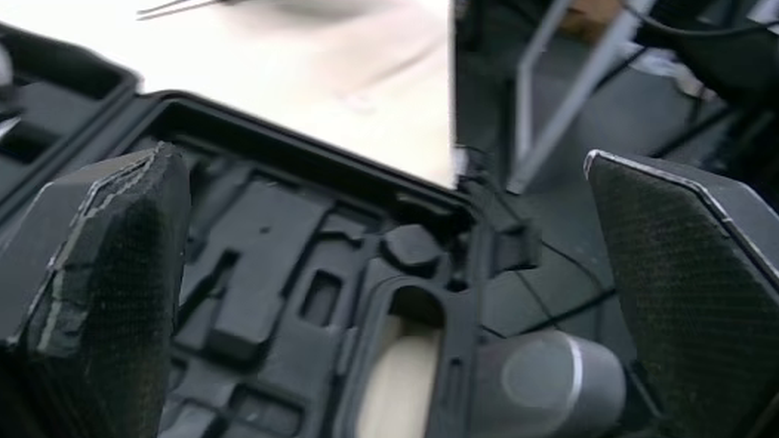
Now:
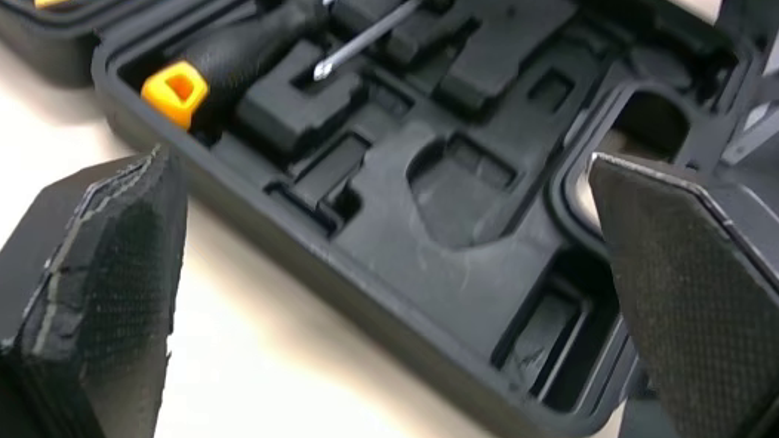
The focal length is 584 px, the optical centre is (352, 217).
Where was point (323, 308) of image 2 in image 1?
out of view
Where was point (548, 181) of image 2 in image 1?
[331, 427]
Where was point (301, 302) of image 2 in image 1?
out of view
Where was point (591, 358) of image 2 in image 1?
out of view
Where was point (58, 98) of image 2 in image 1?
out of view
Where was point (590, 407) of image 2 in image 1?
out of view
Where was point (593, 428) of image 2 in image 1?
out of view
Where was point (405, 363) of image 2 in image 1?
out of view
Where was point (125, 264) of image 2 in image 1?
on the gripper
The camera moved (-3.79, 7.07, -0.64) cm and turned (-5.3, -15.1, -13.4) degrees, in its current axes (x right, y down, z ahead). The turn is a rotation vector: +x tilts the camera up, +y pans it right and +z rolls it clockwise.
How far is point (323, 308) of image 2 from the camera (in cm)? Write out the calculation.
In image 1: out of view, so can't triangulate
Depth: about 19.2 cm
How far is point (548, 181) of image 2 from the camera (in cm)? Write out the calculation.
In image 1: (331, 427)
Lens distortion: small
Without the rotation = (331, 427) rotated by (5.3, 15.1, 13.4) degrees = (442, 378)
Parallax in y = 378 - 181 = 197 px
Pixels from centre = 378 - 217 = 161 px
Depth = (focal length * move down - pixels from centre * move ahead) / parallax = (584 * 7.07 - 161 * (-0.64)) / 197 = (4128.88 - (-103.04)) / 197 = 4231.92 / 197 = 21.5 cm
